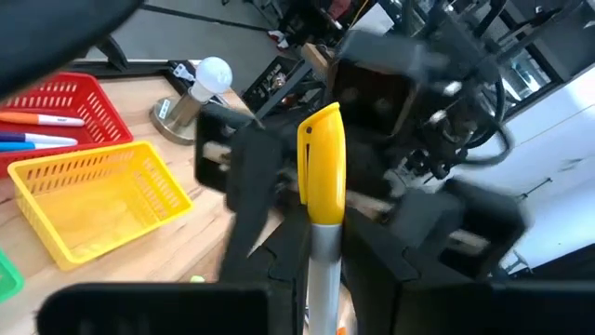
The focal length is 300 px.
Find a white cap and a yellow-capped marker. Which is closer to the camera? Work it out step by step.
White cap: at (214, 75), depth: about 47.8 cm
Yellow-capped marker: at (321, 131), depth: about 9.3 cm
Depths: 9.3 < 47.8
Closer: yellow-capped marker
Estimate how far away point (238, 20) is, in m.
3.878
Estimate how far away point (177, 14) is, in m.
2.817
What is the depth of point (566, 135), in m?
3.320
